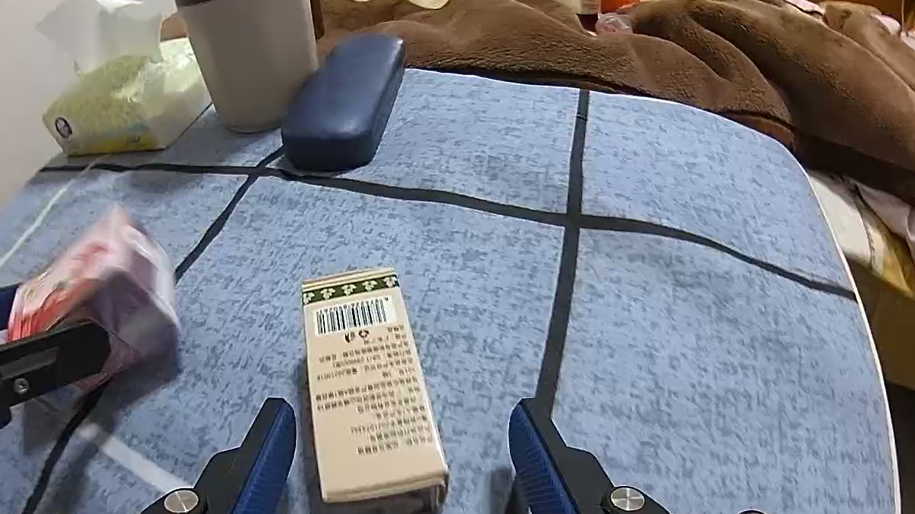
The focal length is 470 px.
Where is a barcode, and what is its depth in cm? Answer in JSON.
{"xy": [368, 312], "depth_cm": 13.1}
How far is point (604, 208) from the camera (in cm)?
18.8
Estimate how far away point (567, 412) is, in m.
0.133
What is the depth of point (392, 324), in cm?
12.8
